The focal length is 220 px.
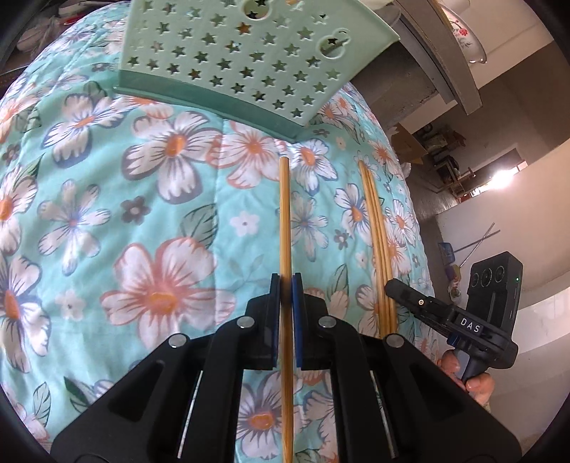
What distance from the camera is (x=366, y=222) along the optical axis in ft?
0.709

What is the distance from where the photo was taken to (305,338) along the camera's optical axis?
7.5 cm

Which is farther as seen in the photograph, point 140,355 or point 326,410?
point 326,410

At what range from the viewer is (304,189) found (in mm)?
179

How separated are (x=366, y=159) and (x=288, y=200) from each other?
171 mm

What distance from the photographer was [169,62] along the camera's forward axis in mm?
111

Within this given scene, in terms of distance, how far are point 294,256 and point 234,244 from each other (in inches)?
1.71

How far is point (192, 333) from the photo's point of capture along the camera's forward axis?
0.325 feet

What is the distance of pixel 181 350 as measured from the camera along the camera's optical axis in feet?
0.197

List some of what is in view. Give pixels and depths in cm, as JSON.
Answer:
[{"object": "mint-green star-punched utensil holder", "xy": [249, 53], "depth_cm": 11.8}, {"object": "single bamboo chopstick", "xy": [285, 214], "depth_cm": 14.4}, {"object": "floral quilt", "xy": [107, 214], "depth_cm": 9.2}]

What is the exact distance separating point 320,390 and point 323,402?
0.012 metres

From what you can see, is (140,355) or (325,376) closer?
(140,355)

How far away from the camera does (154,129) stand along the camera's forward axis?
11.9 centimetres

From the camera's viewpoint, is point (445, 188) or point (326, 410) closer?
point (326, 410)

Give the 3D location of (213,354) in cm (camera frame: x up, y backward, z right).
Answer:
(-4.2, -6.0, -2.4)

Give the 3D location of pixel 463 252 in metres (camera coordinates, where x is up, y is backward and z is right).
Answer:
(-0.285, -1.821, 1.952)

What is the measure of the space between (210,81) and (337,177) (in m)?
0.144

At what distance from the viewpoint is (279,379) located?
0.113m
